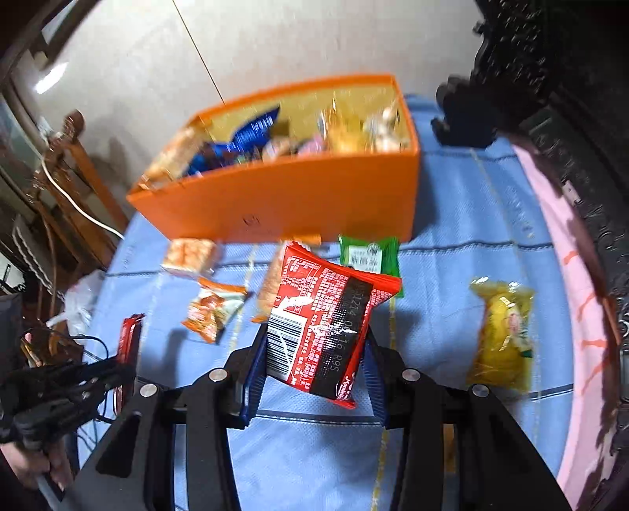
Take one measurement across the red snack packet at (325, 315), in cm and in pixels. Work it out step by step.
True size ≈ 6.3 cm
Endpoints: (300, 391), (343, 266)
Apparent size = sqrt((343 - 300)^2 + (391 - 266)^2) = 132 px
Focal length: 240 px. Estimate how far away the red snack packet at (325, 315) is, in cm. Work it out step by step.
Depth = focal length * true size / apparent size = 240 * 6.3 / 132 = 11.5 cm
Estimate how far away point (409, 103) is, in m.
0.33
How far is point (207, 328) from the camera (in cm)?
23.9
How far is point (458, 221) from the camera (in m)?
0.24
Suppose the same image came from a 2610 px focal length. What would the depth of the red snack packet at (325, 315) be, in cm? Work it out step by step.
Depth = focal length * true size / apparent size = 2610 * 6.3 / 132 = 124.6 cm
